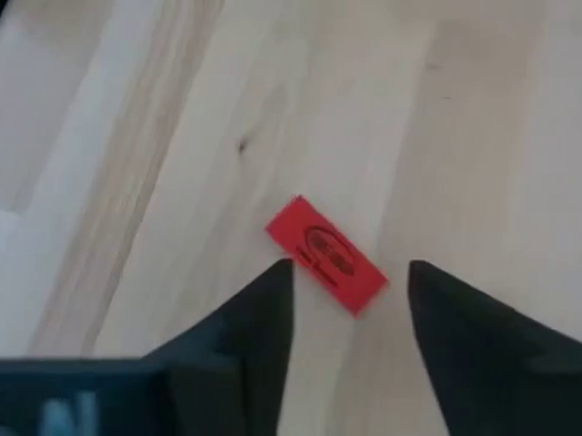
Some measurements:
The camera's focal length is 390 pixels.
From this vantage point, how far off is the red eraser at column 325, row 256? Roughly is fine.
Roughly 0.15 m

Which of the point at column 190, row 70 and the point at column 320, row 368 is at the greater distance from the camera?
The point at column 190, row 70

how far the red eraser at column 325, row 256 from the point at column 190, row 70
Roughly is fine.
Roughly 0.10 m

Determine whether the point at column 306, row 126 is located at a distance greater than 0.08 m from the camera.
Yes

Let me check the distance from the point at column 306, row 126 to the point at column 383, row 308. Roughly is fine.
Roughly 0.08 m

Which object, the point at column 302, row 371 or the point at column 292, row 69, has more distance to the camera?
The point at column 292, row 69

